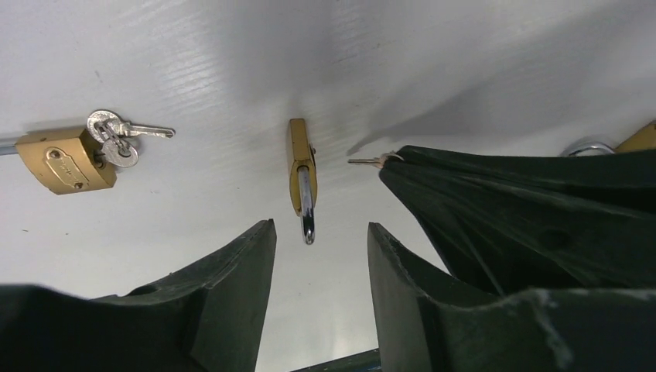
Measured against the claw, the brass padlock at <58, 153> lies left.
Measured at the fingertips, my distance to the small key at <126, 129> is 9.6 centimeters.
To be level with the brass padlock at <58, 153>, the gripper must still advance 1.7 centimeters.
